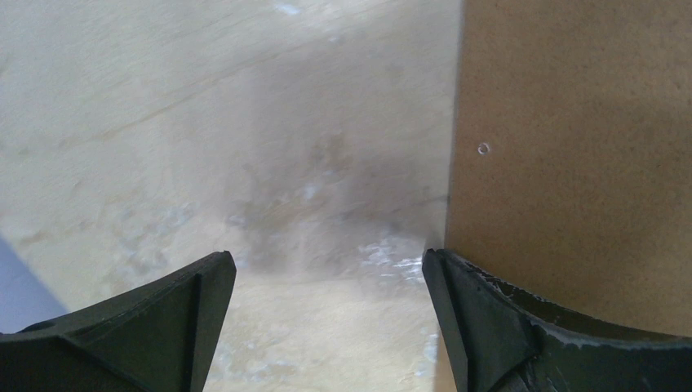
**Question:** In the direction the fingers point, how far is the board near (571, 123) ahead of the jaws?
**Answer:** 16 mm

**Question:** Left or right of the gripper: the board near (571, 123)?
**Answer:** Right

